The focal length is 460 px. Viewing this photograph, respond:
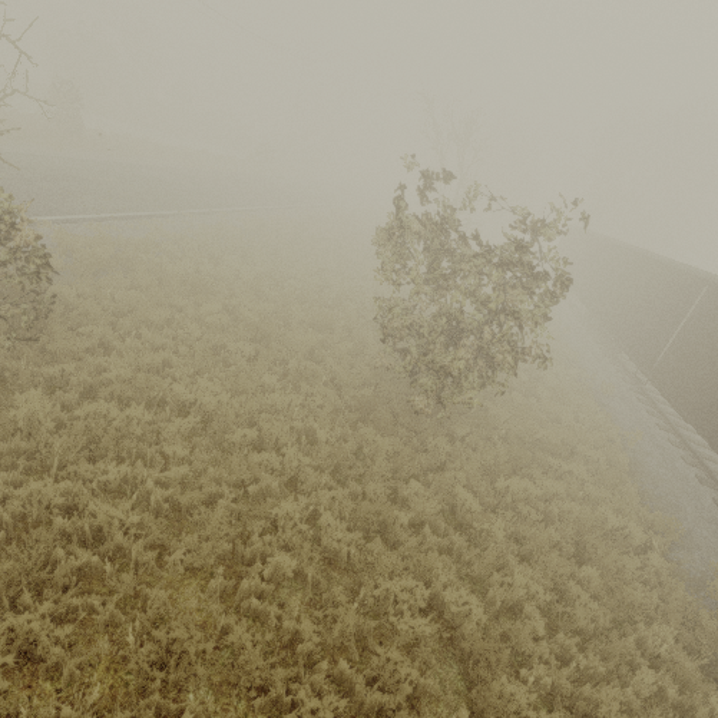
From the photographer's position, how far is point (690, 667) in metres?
6.97

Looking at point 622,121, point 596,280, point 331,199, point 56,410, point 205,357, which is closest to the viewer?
point 56,410

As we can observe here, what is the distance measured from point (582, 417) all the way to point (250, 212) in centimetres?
2002

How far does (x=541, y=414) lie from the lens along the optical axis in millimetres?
13726

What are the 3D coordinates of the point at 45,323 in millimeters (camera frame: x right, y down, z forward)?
(-6625, -773, 9812)

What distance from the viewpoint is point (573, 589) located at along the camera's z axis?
24.3 ft

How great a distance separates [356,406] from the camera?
10.7m

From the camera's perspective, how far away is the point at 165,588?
19.0ft

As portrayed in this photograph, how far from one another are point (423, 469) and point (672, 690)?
493 centimetres

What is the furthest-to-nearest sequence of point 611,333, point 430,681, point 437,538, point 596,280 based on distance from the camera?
point 596,280, point 611,333, point 437,538, point 430,681

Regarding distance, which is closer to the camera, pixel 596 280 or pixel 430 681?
pixel 430 681

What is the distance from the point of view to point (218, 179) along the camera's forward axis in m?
30.2

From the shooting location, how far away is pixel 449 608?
6.75 metres

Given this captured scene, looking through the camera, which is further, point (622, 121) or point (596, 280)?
point (622, 121)

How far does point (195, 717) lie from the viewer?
15.4 feet

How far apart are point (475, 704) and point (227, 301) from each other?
10915 mm

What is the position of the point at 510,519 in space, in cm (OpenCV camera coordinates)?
(308, 324, 930)

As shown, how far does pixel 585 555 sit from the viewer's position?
870 cm

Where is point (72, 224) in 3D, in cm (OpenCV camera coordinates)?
(-930, -440, 1500)

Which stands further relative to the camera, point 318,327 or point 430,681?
point 318,327

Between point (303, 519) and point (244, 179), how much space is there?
3191cm

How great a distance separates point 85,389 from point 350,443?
4945 mm
